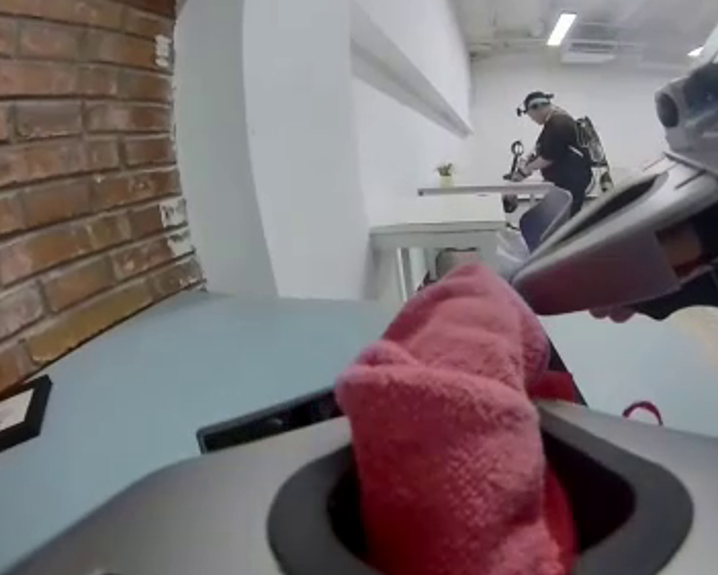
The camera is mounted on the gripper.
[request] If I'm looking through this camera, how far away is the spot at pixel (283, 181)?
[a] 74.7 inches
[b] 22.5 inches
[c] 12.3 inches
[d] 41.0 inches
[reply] b
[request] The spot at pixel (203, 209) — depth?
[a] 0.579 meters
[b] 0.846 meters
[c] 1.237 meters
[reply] a
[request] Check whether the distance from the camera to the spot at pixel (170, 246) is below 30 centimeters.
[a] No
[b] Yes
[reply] a
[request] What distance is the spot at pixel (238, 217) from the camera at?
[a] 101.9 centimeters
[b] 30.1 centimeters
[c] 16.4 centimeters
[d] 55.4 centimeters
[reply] d
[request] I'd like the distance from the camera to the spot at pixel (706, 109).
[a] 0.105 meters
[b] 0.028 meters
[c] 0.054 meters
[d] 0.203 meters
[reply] c
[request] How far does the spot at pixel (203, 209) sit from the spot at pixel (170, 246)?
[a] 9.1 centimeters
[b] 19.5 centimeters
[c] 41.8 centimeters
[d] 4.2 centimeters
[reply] a
